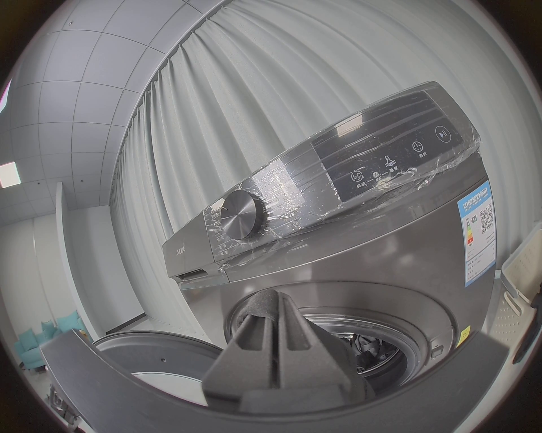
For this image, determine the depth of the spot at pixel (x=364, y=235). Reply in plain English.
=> Somewhere near 0.127 metres.
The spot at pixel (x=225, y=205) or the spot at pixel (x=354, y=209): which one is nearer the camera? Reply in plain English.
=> Should be the spot at pixel (x=354, y=209).
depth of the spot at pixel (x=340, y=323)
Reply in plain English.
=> Looks like 0.156 metres.
